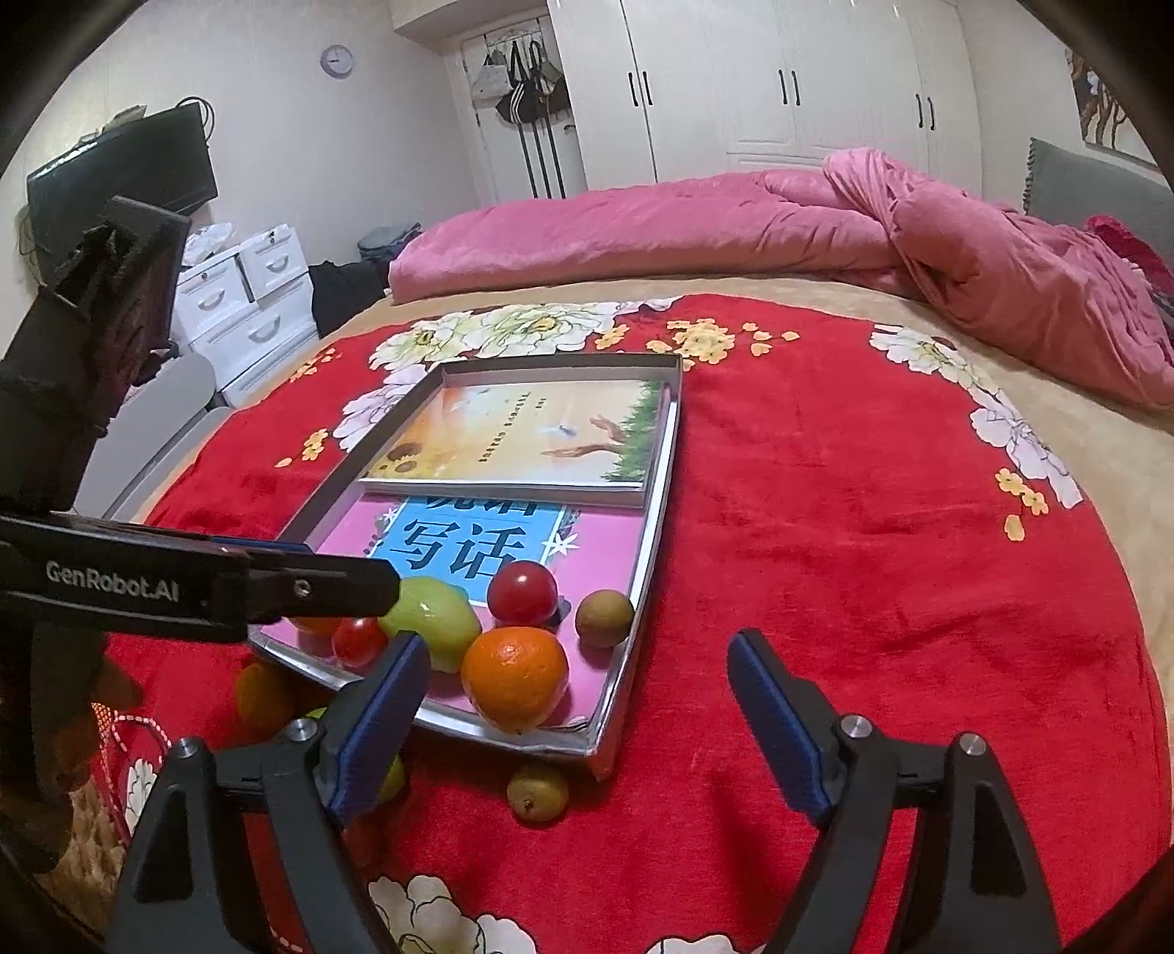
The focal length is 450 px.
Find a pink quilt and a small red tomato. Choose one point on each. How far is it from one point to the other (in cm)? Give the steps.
Pink quilt: at (805, 210), depth ≈ 53.4 cm
Small red tomato: at (523, 591), depth ≈ 19.2 cm
Difference across the image ≈ 64.5 cm
Depth difference = 53.4 - 19.2 = 34.2 cm
Distance = √(difference across the image² + depth difference²) = √(64.5² + 34.2²) = 73.0 cm
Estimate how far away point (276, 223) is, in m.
1.325
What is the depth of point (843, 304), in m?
0.465
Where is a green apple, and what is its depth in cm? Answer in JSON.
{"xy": [430, 607], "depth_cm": 17.8}
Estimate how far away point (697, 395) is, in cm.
32.9
